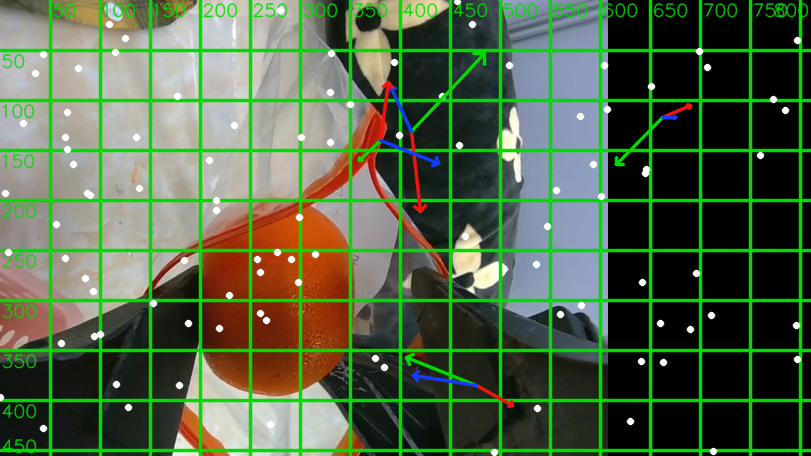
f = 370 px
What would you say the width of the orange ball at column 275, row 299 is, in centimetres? 5.6 cm
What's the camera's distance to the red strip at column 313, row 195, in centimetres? 12.8 cm
